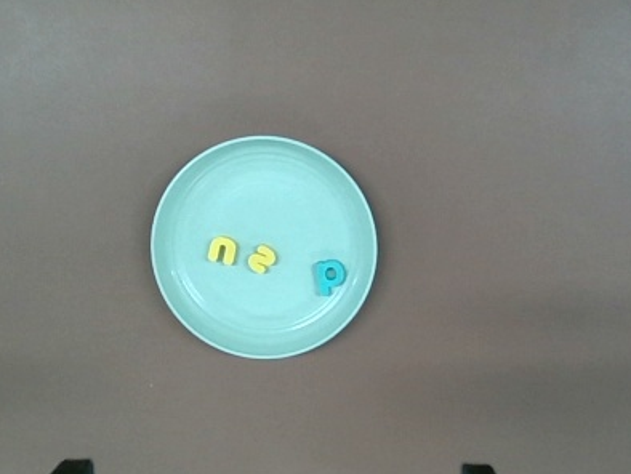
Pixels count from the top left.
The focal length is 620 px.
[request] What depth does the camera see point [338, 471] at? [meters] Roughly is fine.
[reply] Approximately 0.60 meters
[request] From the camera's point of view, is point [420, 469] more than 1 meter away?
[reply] No
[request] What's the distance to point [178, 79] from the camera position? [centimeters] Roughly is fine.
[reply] Approximately 55 centimeters
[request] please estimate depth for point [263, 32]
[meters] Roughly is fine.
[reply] Approximately 0.54 meters
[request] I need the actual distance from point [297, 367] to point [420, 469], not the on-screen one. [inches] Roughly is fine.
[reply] Approximately 6 inches
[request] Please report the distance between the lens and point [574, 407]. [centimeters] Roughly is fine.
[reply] Approximately 59 centimeters
